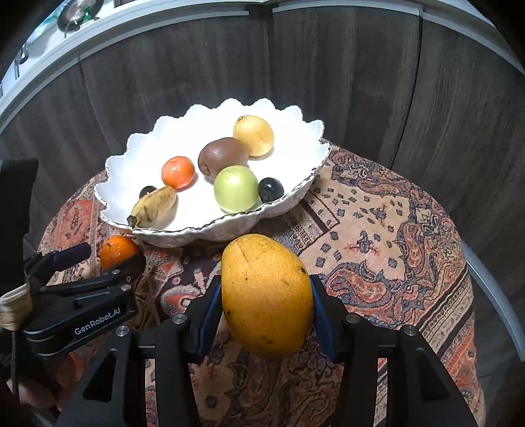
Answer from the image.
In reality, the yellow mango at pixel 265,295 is 4.6 cm wide.
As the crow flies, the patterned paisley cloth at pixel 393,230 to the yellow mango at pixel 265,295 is 17.9 cm.
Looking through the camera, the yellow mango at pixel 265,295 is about 8.9 cm away.
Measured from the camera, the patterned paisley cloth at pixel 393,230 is 19.3 cm away.
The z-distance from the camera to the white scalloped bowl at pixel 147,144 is 26.0 cm.
